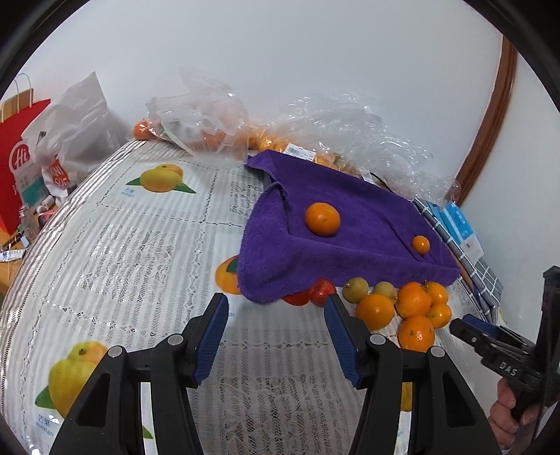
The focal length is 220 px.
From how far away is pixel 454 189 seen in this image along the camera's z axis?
57.7 centimetres

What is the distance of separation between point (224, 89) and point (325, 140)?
0.27 m

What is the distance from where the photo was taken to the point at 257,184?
298 mm

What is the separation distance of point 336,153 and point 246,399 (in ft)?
1.48

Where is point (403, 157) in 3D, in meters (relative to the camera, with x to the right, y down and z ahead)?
(0.332, -0.222, 0.460)

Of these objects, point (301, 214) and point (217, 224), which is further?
point (301, 214)

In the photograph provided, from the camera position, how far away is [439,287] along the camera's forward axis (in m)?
0.22

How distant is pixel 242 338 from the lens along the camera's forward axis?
0.14m

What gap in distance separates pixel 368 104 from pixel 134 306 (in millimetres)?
581

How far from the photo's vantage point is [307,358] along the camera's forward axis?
0.451ft

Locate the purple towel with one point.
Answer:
(350, 245)

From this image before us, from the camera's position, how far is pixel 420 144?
0.48 metres

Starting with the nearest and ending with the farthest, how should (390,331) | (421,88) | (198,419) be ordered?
(198,419)
(390,331)
(421,88)

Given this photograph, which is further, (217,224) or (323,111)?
(323,111)

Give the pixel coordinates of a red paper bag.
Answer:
(21, 154)

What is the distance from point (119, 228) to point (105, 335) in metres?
0.10

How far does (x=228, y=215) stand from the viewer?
0.732 feet

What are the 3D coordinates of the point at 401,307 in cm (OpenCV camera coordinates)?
(13.0, 6.7, 18.8)

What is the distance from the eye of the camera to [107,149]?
0.32 metres
